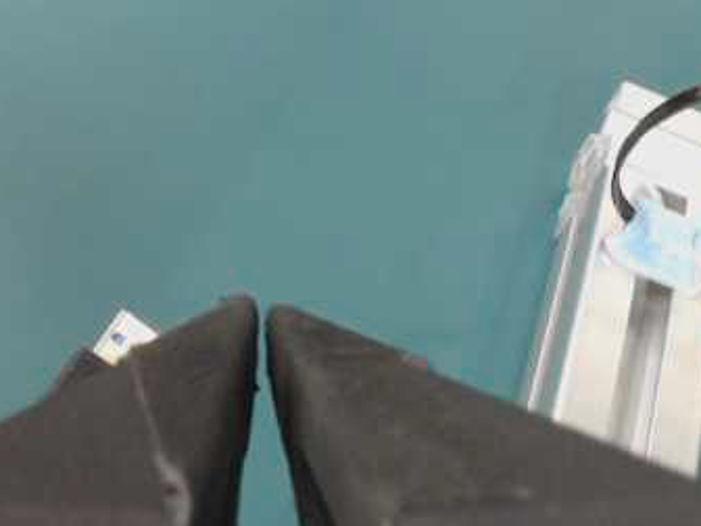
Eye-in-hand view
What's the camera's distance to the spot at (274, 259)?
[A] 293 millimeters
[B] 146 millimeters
[A]
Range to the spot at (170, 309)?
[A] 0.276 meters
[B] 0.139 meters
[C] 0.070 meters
[A]
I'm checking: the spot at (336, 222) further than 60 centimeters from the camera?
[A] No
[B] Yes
[A]
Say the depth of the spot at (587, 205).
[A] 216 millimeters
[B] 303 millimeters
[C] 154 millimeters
[B]
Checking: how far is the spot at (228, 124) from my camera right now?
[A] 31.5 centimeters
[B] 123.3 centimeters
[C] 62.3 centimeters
[A]
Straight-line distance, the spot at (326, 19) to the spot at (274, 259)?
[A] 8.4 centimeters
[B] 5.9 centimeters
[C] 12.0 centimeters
[A]
